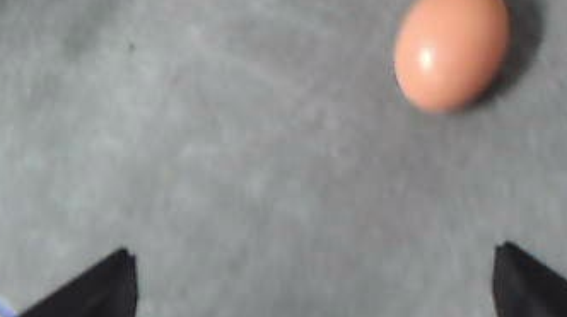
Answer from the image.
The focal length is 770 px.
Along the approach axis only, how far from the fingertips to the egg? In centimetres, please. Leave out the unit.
18.7
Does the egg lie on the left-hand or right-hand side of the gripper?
right
